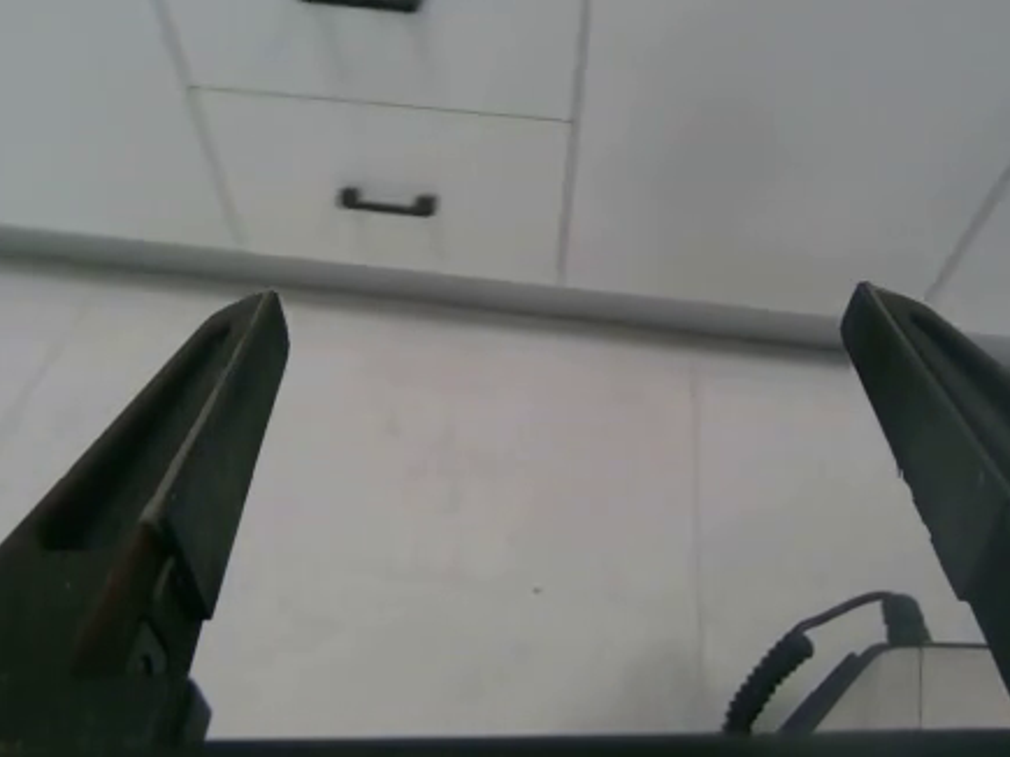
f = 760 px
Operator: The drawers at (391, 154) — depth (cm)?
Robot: About 75.4cm from the camera.
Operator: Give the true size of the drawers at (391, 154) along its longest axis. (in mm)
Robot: close to 354mm
